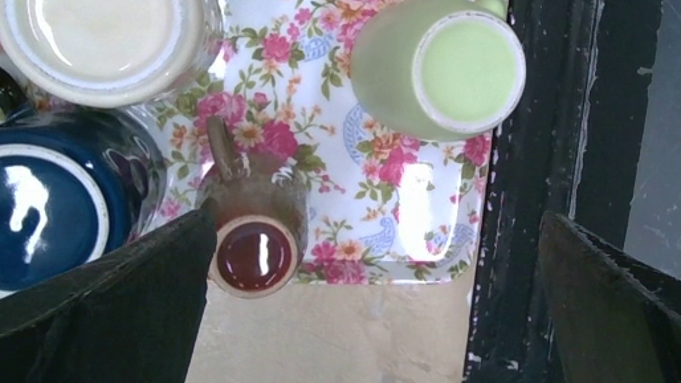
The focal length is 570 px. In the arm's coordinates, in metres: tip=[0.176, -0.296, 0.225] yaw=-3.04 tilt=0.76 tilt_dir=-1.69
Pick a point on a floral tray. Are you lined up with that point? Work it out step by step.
Floral tray: pixel (396, 186)
Going straight down, the gripper lands at: (321, 136)
Gap right in the picture ≈ 0.048 m
Gap up in the picture ≈ -0.033 m
Picture right, in the arm's axes = (cos(yaw), sin(yaw)) = (cos(-3.04), sin(-3.04)) = (-0.995, -0.101)
Picture up, in the arm's axes = (-sin(yaw), cos(yaw)) = (0.101, -0.995)
Move = gap right · picture right + gap up · picture up = 0.048 · (-0.995, -0.101) + (-0.033) · (0.101, -0.995) = (-0.051, 0.028) m
New position = tip + move = (0.176, -0.296) + (-0.051, 0.028) = (0.125, -0.268) m
Length of the move = √((-0.051)² + 0.028²) = 0.058 m
Lined up (within 0.02 m)? 0.058 ≥ 0.02, so no
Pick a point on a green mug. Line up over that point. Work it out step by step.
Green mug: pixel (439, 66)
Going straight down, the gripper lands at: (321, 136)
Gap right in the picture ≈ 0.047 m
Gap up in the picture ≈ 0.042 m
Picture right, in the arm's axes = (cos(yaw), sin(yaw)) = (cos(-3.04), sin(-3.04)) = (-0.995, -0.101)
Picture up, in the arm's axes = (-sin(yaw), cos(yaw)) = (0.101, -0.995)
Move = gap right · picture right + gap up · picture up = 0.047 · (-0.995, -0.101) + 0.042 · (0.101, -0.995) = (-0.043, -0.047) m
New position = tip + move = (0.176, -0.296) + (-0.043, -0.047) = (0.133, -0.343) m
Length of the move = √((-0.043)² + (-0.047)²) = 0.064 m
Lined up before the move (within 0.02 m)? 0.064 ≥ 0.02, so no
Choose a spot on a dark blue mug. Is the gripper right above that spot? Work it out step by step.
Dark blue mug: pixel (41, 188)
Going straight down, the gripper lands at: (321, 136)
Gap right in the picture ≈ -0.125 m
Gap up in the picture ≈ -0.010 m
Picture right, in the arm's axes = (cos(yaw), sin(yaw)) = (cos(-3.04), sin(-3.04)) = (-0.995, -0.101)
Picture up, in the arm's axes = (-sin(yaw), cos(yaw)) = (0.101, -0.995)
Move = gap right · picture right + gap up · picture up = -0.125 · (-0.995, -0.101) + (-0.010) · (0.101, -0.995) = (0.123, 0.023) m
New position = tip + move = (0.176, -0.296) + (0.123, 0.023) = (0.299, -0.273) m
Length of the move = √(0.123² + 0.023²) = 0.125 m
Lined up (within 0.02 m)? 0.125 ≥ 0.02, so no
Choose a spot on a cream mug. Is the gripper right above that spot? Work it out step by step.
Cream mug: pixel (107, 16)
Going straight down, the gripper lands at: (321, 136)
Gap right in the picture ≈ -0.095 m
Gap up in the picture ≈ 0.062 m
Picture right, in the arm's axes = (cos(yaw), sin(yaw)) = (cos(-3.04), sin(-3.04)) = (-0.995, -0.101)
Picture up, in the arm's axes = (-sin(yaw), cos(yaw)) = (0.101, -0.995)
Move = gap right · picture right + gap up · picture up = -0.095 · (-0.995, -0.101) + 0.062 · (0.101, -0.995) = (0.101, -0.052) m
New position = tip + move = (0.176, -0.296) + (0.101, -0.052) = (0.277, -0.348) m
Length of the move = √(0.101² + (-0.052)²) = 0.114 m
Lined up (within 0.02 m)? 0.114 ≥ 0.02, so no
